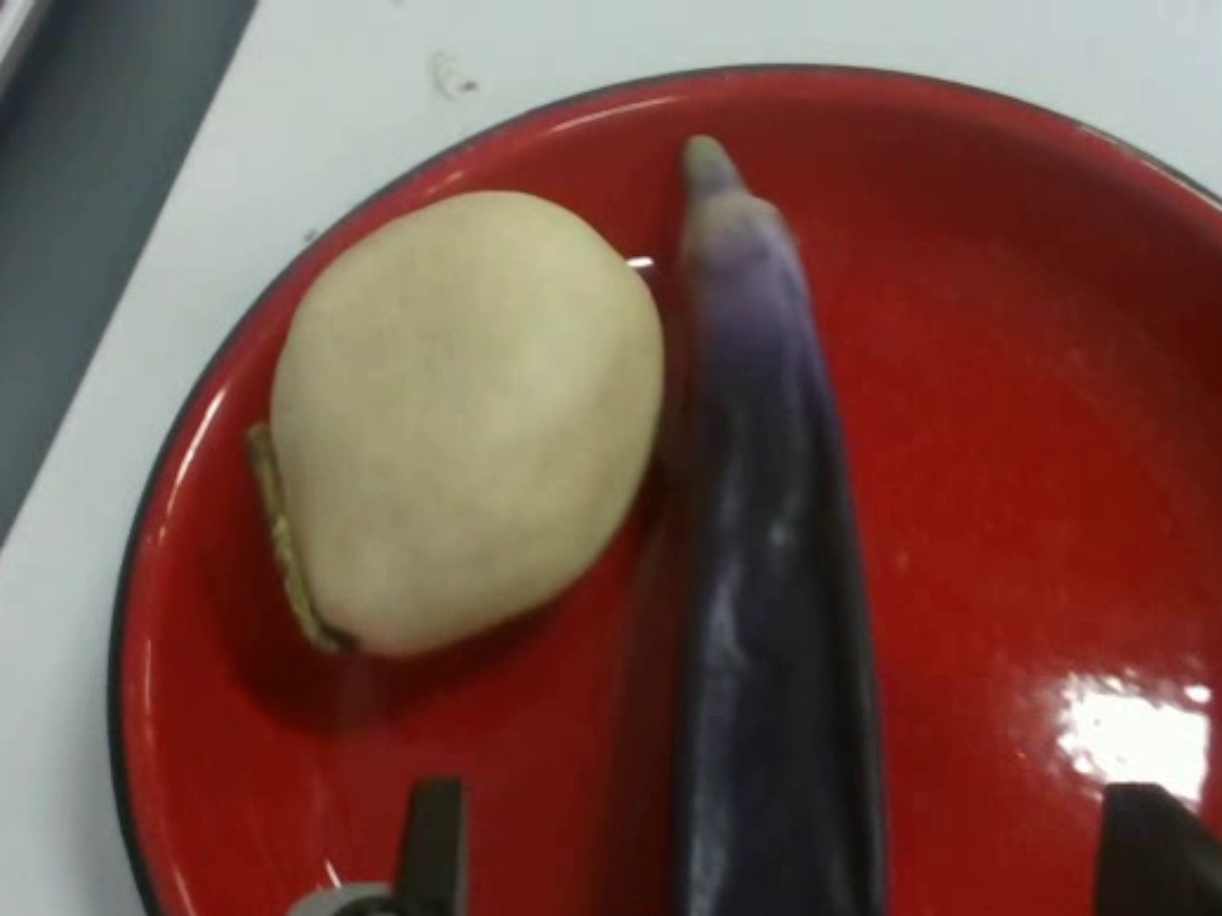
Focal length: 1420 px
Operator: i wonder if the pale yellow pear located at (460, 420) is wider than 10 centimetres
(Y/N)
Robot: N
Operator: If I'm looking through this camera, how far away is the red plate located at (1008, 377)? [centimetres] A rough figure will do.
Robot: 30
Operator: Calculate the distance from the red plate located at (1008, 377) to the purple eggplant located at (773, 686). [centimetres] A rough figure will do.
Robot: 10
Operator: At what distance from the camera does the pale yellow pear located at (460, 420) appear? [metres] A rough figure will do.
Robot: 0.25
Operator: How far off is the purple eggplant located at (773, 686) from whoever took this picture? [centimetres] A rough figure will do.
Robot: 25
